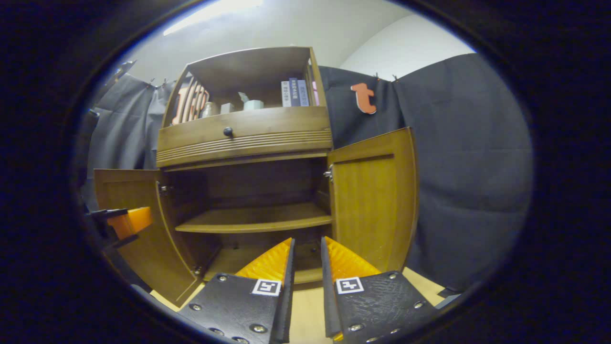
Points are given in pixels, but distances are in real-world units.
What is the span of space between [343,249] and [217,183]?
65.2 cm

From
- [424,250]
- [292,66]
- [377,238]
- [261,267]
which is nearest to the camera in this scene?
[261,267]

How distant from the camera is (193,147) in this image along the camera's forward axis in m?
0.33

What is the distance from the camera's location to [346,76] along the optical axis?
3.002 feet

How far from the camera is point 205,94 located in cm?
59.0

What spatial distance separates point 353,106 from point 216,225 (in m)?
1.04

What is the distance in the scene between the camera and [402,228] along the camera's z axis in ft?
0.59

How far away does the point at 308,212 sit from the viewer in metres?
0.47

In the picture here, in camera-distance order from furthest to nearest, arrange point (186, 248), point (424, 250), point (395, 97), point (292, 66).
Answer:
point (395, 97) > point (424, 250) > point (292, 66) > point (186, 248)

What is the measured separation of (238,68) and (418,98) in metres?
1.11

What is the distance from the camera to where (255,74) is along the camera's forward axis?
0.59m

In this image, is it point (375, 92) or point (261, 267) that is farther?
point (375, 92)

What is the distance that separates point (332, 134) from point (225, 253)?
0.92 meters

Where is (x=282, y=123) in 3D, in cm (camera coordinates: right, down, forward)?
(-6.2, -16.0, 38.3)

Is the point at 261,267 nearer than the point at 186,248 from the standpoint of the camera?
Yes

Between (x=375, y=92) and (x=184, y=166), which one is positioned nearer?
(x=184, y=166)

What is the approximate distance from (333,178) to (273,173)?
1.052 ft

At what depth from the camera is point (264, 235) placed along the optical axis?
69.0 centimetres

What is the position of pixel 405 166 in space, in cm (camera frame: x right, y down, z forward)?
(13.2, -1.4, 17.0)

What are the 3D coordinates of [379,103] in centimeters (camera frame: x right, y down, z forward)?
(55.0, -60.3, 92.1)

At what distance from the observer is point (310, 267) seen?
552mm

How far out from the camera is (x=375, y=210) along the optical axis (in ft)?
0.81

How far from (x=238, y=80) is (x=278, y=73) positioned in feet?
0.69
